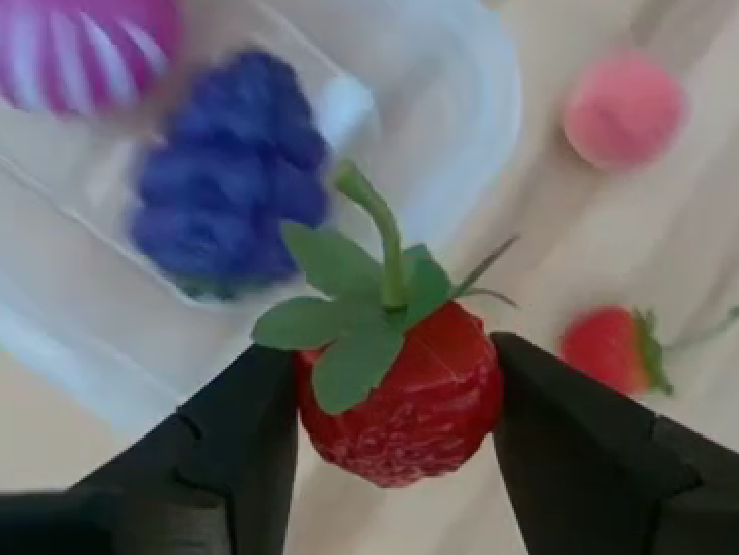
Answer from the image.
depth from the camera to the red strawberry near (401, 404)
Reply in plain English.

9.0 cm or so.

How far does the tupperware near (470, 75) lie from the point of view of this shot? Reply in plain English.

Depth: 19.5 cm.

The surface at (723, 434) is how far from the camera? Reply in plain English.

I'd say 21.6 cm.

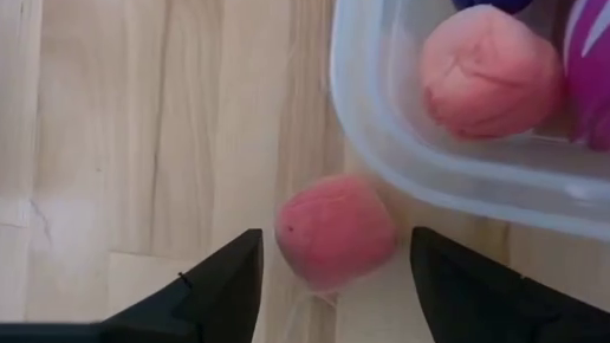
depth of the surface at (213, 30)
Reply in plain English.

13.9 cm or so.

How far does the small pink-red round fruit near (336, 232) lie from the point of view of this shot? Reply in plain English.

Depth: 10.2 cm.

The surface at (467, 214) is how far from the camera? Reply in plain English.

I'd say 10.9 cm.

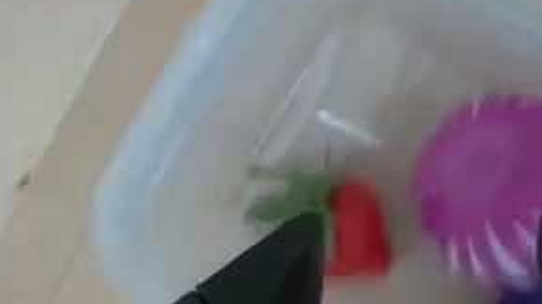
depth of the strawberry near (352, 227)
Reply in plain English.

18.2 cm or so.

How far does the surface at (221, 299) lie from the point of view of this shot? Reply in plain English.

Depth: 7.4 cm.

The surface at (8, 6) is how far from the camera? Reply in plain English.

I'd say 23.1 cm.

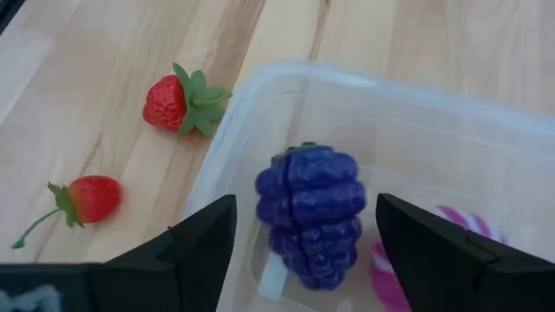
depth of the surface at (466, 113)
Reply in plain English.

17.0 cm or so.

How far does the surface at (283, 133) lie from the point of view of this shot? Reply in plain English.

Depth: 17.1 cm.

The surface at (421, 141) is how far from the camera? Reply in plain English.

I'd say 16.5 cm.

